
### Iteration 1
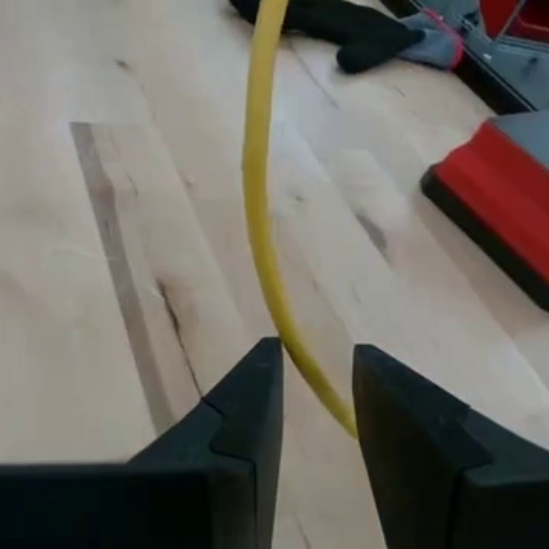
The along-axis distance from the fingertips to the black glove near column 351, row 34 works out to 36cm.
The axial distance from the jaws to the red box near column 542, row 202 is 16cm.

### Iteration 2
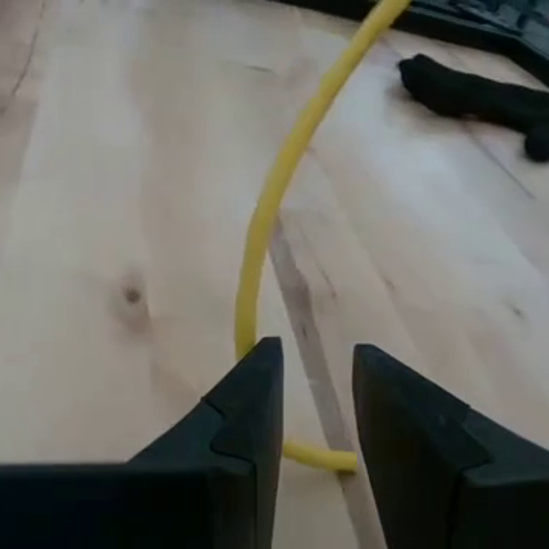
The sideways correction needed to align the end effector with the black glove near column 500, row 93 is 16cm right.

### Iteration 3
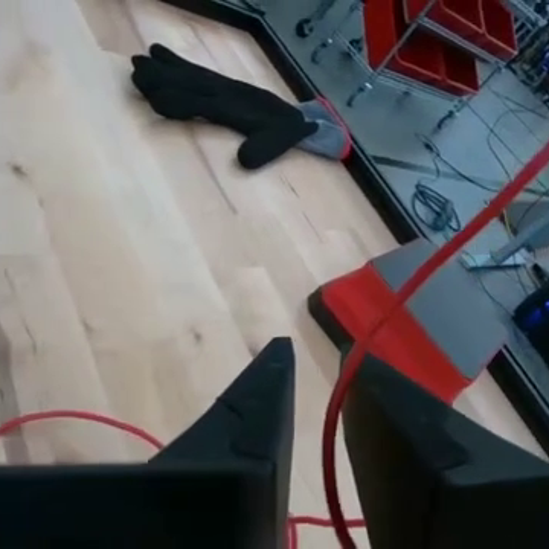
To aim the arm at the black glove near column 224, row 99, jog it 5cm left and 5cm up.

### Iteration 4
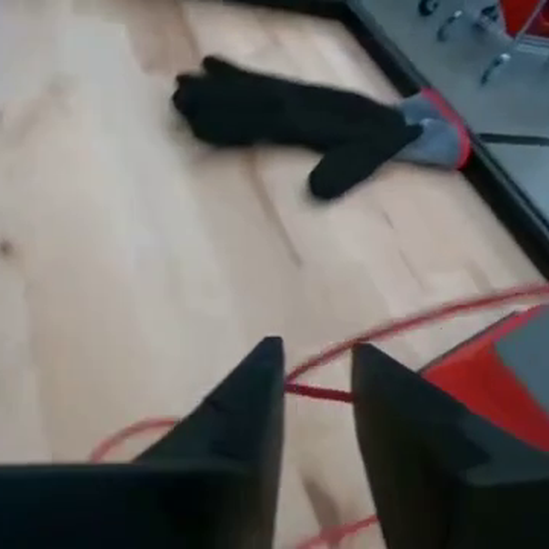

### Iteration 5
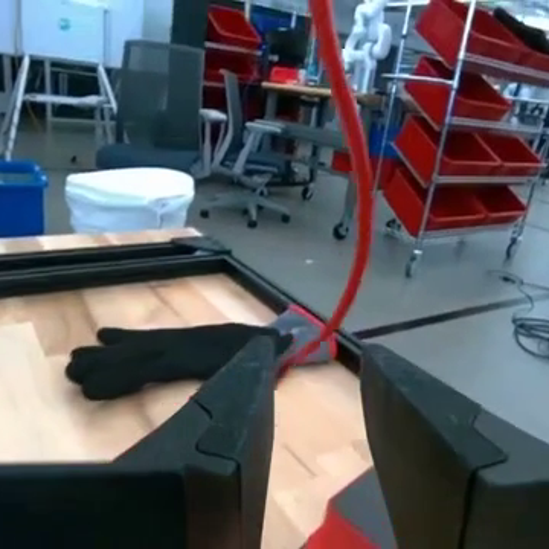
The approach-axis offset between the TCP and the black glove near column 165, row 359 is 25cm.

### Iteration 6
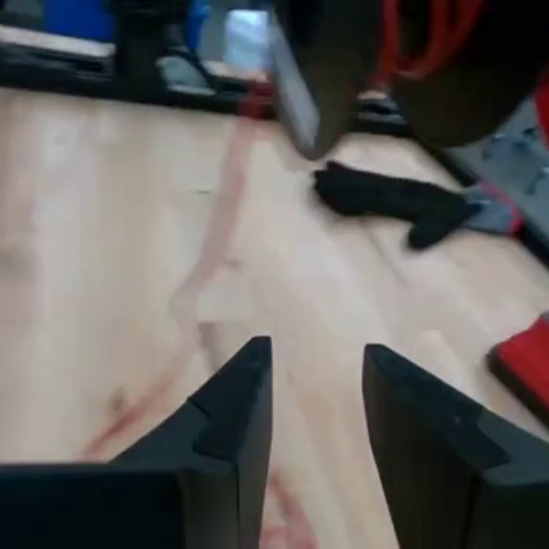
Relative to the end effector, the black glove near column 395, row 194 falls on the right.
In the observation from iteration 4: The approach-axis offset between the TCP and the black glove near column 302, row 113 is 26cm.
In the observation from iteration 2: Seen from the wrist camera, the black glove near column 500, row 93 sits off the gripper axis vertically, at 6cm up.
